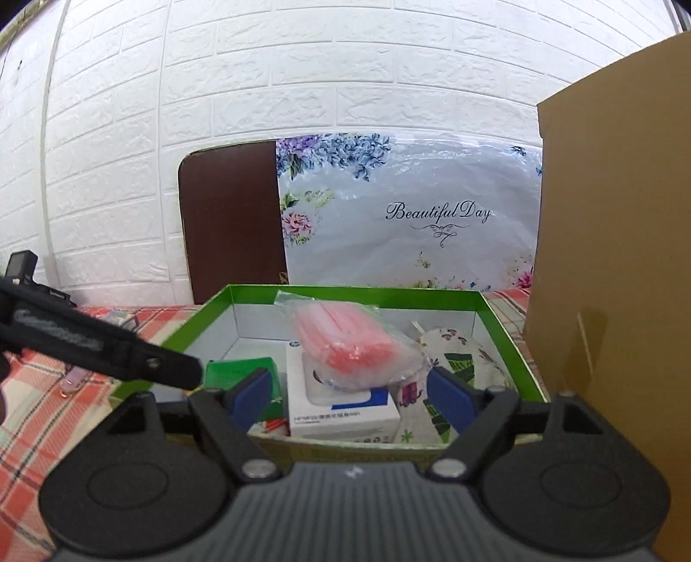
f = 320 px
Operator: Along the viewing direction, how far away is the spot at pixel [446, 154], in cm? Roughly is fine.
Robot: Its depth is about 44 cm.
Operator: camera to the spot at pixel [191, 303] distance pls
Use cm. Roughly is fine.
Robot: It's about 51 cm away.
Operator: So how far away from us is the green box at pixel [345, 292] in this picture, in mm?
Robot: I'd estimate 331 mm.
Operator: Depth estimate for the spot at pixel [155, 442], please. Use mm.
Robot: Estimated at 57 mm.
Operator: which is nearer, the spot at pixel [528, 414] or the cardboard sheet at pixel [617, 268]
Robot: The spot at pixel [528, 414] is in front.
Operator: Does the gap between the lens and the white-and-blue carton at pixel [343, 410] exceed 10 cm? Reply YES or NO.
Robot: YES.
